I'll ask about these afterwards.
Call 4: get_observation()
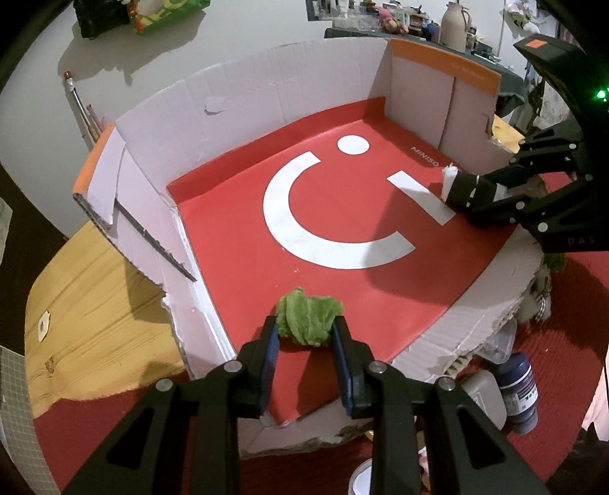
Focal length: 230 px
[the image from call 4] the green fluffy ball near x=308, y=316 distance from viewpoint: 10.6 centimetres
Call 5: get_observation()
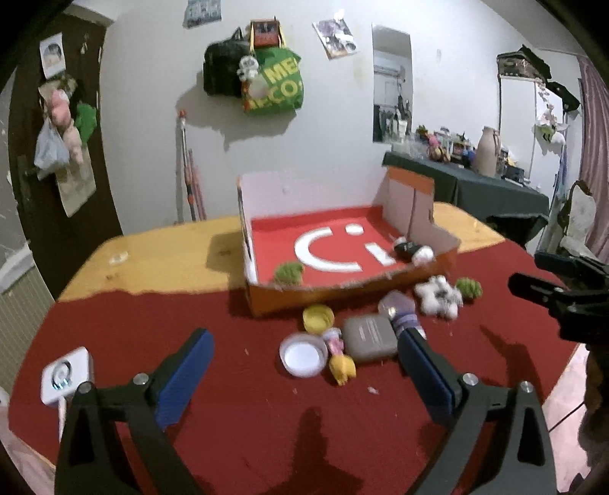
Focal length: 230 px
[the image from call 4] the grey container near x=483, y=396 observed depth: 8.7 centimetres
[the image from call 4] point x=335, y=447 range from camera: 10.3 centimetres
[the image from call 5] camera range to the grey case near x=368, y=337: 19.7 centimetres
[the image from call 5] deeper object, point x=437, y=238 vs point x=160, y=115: Point x=160, y=115
